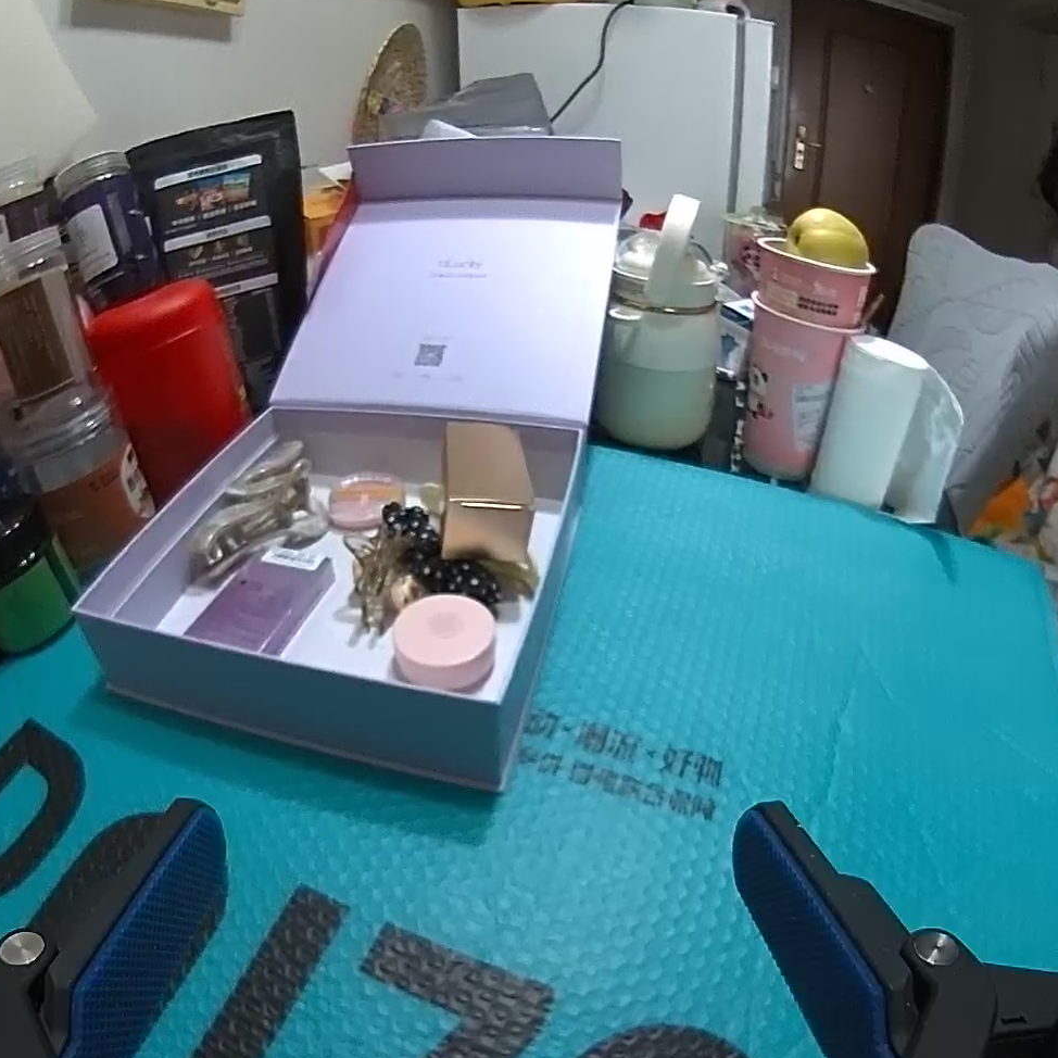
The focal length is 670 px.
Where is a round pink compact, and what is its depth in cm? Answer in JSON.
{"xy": [448, 639], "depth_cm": 31.6}
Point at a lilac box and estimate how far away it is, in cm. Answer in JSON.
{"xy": [460, 300], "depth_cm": 43.7}
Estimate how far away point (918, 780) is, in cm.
26.6
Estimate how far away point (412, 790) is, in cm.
28.3
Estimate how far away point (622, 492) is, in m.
0.433
